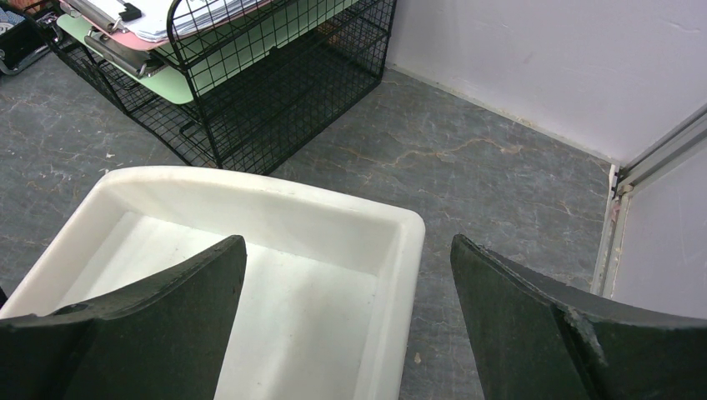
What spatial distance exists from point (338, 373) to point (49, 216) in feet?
1.429

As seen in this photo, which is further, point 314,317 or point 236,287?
point 314,317

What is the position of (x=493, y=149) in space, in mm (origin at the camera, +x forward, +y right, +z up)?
(508, 201, 73)

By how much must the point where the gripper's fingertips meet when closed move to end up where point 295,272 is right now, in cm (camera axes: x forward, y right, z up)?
(4.0, -2.8, -2.0)

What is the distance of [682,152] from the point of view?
0.449m

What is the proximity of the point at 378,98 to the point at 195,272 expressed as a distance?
1.584 ft

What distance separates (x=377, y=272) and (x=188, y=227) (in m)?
0.109

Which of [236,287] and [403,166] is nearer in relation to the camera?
[236,287]

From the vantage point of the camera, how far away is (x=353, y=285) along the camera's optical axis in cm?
18.3

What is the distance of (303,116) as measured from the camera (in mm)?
515

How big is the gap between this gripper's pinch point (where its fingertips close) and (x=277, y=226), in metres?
0.047

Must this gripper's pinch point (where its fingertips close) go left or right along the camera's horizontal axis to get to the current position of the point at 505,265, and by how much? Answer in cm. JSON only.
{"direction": "right", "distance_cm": 4.6}

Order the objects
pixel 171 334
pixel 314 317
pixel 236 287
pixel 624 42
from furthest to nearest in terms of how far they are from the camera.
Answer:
pixel 624 42, pixel 314 317, pixel 236 287, pixel 171 334

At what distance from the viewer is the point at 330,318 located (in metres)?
0.176

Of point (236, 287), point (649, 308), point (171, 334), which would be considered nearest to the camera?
point (171, 334)

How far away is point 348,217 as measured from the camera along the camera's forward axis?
0.519 feet

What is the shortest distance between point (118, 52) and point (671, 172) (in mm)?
643

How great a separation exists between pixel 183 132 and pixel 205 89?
0.231 metres

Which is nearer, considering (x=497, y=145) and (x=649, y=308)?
(x=649, y=308)

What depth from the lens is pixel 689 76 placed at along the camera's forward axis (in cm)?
41.2

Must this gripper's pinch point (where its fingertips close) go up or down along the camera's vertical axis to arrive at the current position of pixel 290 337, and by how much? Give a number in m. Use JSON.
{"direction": "down", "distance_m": 0.049}

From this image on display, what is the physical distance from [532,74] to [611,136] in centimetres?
14.3

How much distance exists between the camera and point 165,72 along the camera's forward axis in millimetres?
306

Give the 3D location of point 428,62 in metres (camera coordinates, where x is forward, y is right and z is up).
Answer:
(0.558, 0.119, 0.216)

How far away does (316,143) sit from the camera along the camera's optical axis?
1.622ft

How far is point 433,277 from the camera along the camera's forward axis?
41.0 centimetres

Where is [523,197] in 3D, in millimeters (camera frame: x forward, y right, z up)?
(471, 226, 4)
